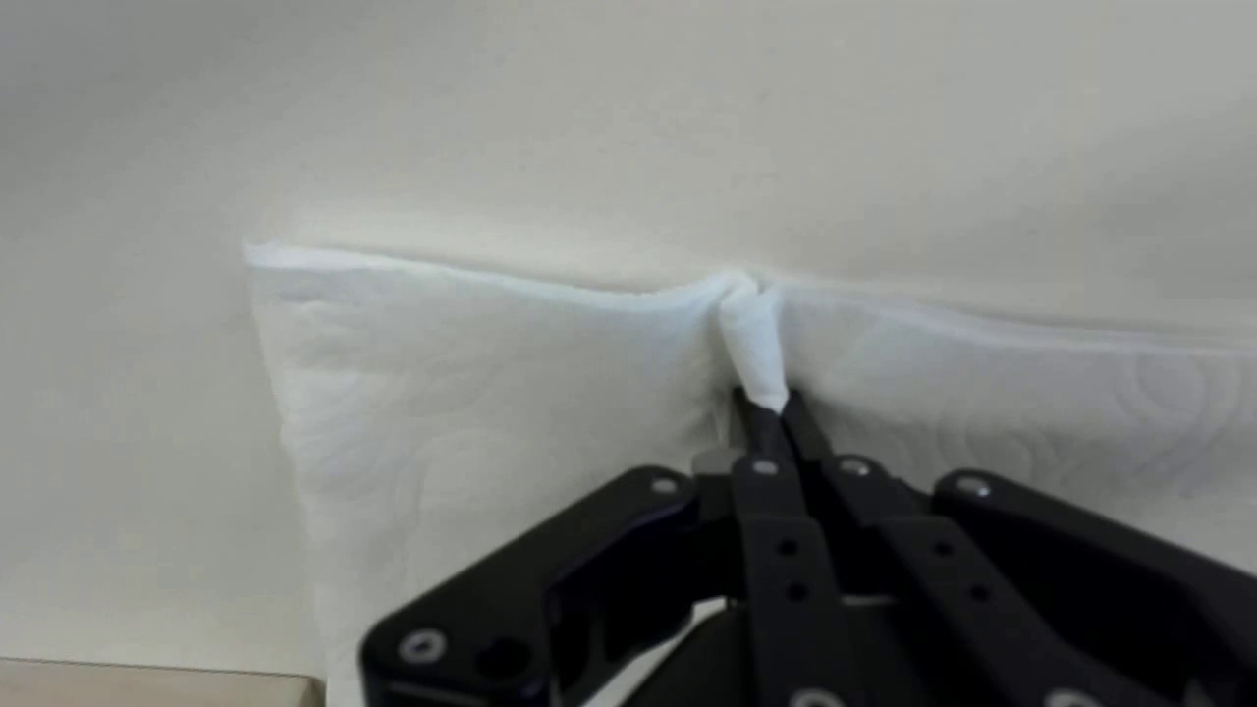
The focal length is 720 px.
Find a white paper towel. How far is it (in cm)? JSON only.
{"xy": [482, 389], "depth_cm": 16.8}
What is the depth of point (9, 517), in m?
0.202
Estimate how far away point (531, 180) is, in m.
0.146
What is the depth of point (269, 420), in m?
0.180
